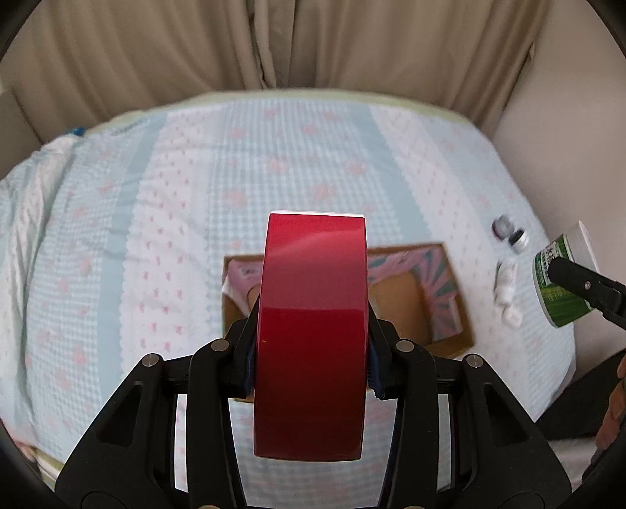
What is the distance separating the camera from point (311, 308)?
3.42 inches

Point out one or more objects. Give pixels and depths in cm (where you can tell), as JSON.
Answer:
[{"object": "open carton", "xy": [450, 313], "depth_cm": 30.4}, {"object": "red box", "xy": [313, 333], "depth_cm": 8.3}, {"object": "green jar", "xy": [560, 286]}]

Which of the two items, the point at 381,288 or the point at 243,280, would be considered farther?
the point at 381,288

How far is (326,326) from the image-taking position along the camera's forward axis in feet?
0.277

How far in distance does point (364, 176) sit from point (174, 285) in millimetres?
422

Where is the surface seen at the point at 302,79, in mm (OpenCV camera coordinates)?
(-42, -584, 724)

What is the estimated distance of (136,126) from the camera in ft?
1.723

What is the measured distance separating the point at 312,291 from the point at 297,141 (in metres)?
0.506

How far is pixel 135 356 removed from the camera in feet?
0.887

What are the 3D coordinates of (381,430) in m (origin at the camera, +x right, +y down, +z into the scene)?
(0.098, 0.275, 0.264)

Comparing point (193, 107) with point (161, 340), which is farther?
point (193, 107)

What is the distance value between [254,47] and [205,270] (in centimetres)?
66.0

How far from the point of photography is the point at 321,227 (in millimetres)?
100

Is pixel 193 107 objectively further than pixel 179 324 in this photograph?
Yes

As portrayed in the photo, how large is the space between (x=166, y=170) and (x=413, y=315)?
57.7 centimetres

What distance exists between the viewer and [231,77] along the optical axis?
0.625 metres

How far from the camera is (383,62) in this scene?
60.1 centimetres

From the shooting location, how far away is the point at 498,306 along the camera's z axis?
0.377 m
